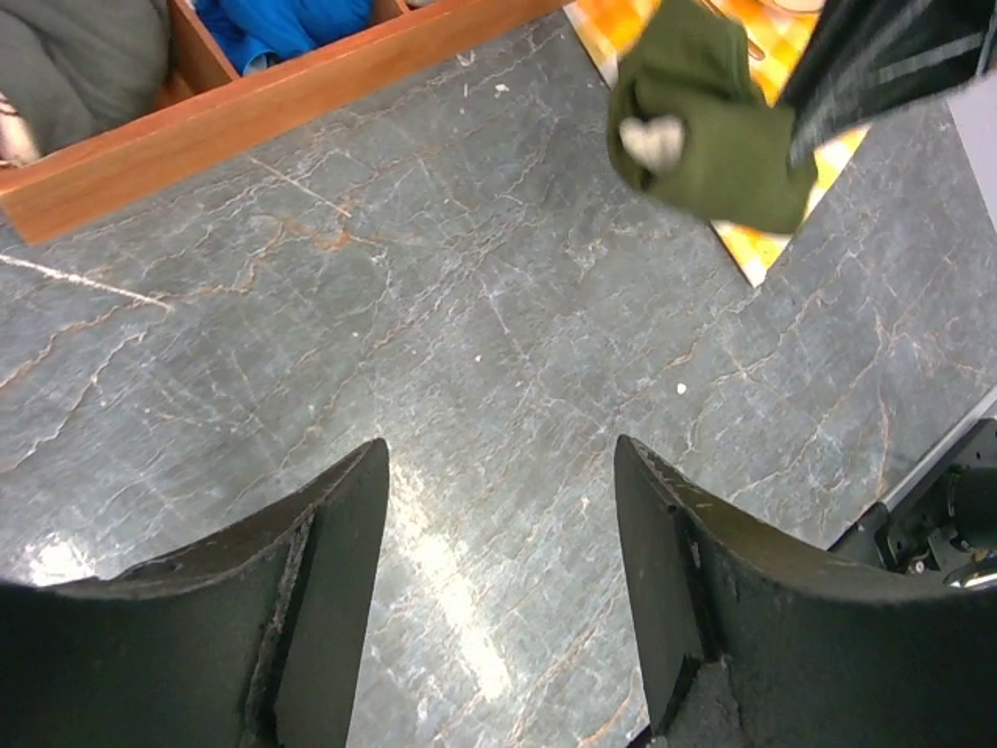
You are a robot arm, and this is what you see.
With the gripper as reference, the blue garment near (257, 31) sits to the left.
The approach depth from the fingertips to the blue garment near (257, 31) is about 16.3 centimetres.
